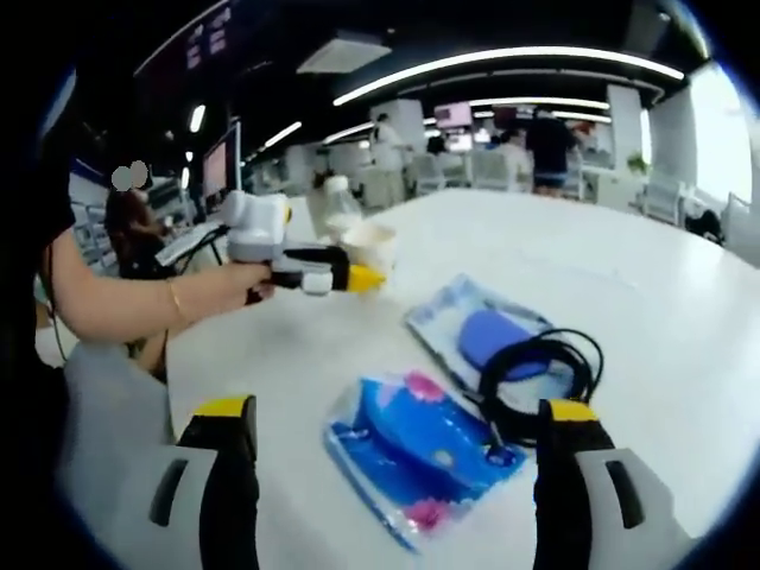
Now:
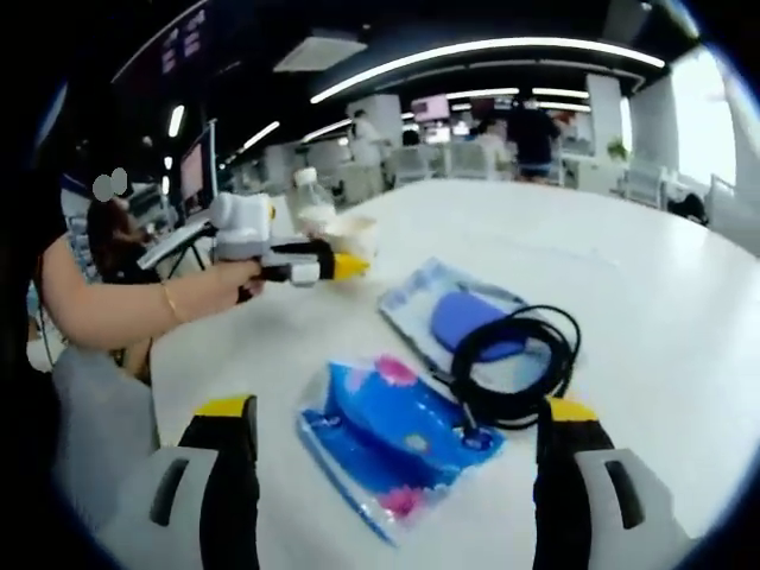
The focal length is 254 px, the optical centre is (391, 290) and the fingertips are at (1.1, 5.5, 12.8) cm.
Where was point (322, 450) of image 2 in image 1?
[349, 463]
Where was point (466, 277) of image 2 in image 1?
[492, 295]
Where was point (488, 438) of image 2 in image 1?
[511, 455]
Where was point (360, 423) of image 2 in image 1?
[390, 437]
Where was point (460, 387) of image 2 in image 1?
[487, 406]
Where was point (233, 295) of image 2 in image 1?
[241, 296]
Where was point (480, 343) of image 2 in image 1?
[506, 363]
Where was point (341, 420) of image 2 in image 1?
[369, 434]
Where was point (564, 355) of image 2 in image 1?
[586, 377]
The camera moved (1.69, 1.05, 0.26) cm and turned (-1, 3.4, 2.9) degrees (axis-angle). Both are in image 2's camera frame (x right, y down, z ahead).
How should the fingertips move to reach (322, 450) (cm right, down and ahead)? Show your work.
Same point in image 1: (349, 463)
Lens distortion: too large to triangulate
Estimated depth: about 15.7 cm
Right of the camera: about -5.2 cm
Down from the camera: about 12.0 cm
Offset = (right, down, depth) - fingertips = (-5.2, 12.0, 15.7) - (1.1, 5.5, 12.8) = (-6.3, 6.5, 2.9) cm
Between the fingers? no
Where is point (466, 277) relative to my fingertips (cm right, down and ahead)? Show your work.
Same point in image 1: (492, 295)
Lens distortion: too large to triangulate
Estimated depth: about 30.0 cm
Right of the camera: about 9.0 cm
Down from the camera: about -1.6 cm
Offset = (right, down, depth) - fingertips = (9.0, -1.6, 30.0) - (1.1, 5.5, 12.8) = (7.9, -7.1, 17.2) cm
Between the fingers? no
